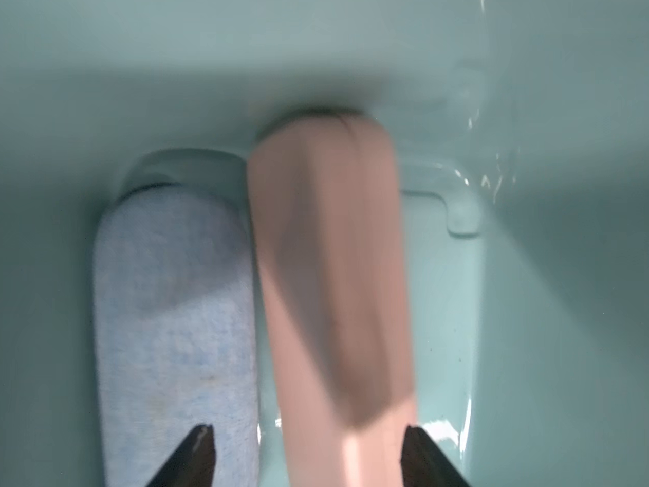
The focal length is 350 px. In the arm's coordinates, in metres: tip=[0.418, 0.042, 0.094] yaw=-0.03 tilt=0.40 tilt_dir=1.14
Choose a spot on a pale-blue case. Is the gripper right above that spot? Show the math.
Pale-blue case: at (173, 337)
Where the gripper would land: (303, 392)
Offset right in the image: about -0.045 m
Offset up in the image: about 0.015 m
Image right, in the arm's axes = (cos(yaw), sin(yaw)) = (cos(-0.03), sin(-0.03)) = (1.000, -0.030)
Image up, in the arm's axes = (-sin(yaw), cos(yaw)) = (0.030, 1.000)
Move = offset right * image right + offset up * image up = -0.045 * (1.000, -0.030) + 0.015 * (0.030, 1.000) = (-0.045, 0.016) m
Goal = tip + move = (0.418, 0.042) + (-0.045, 0.016) = (0.373, 0.058) m
Length of the move = sqrt((-0.045)^2 + 0.016^2) = 0.048 m
Lined up (within 0.02 m)? 0.048 >= 0.02, so no
